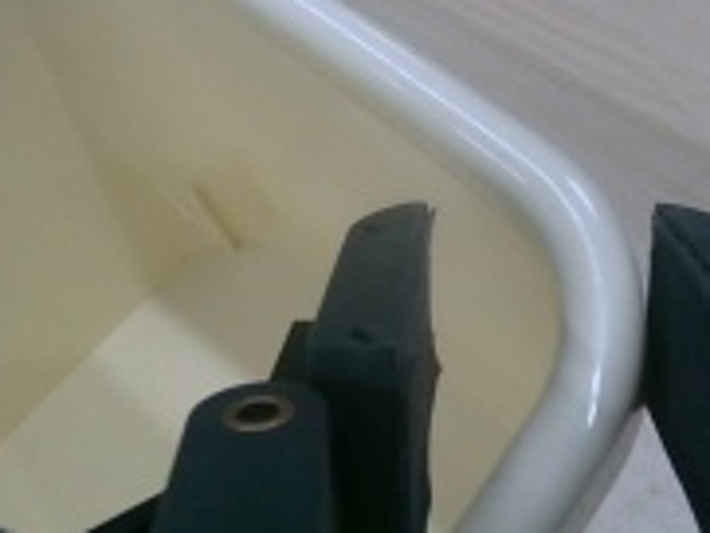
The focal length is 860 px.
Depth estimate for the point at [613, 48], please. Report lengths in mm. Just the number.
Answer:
281
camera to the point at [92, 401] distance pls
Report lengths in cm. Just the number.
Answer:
26
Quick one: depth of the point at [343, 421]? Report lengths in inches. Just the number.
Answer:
3
